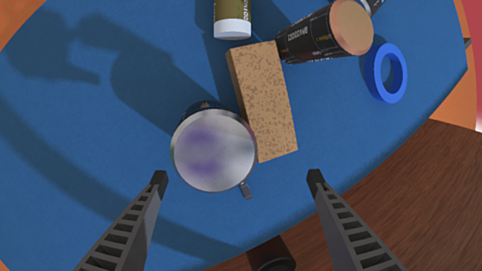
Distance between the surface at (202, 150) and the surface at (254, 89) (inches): 4 inches
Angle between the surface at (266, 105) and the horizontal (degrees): 0 degrees
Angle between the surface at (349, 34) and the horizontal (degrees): 0 degrees
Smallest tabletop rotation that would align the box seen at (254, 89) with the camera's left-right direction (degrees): 75 degrees
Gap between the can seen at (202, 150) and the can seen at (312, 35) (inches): 4 inches
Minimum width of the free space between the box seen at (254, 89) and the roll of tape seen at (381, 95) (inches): 7 inches
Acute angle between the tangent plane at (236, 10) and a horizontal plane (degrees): 1 degree
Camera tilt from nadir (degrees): 18 degrees
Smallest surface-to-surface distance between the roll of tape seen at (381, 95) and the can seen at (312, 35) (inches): 5 inches
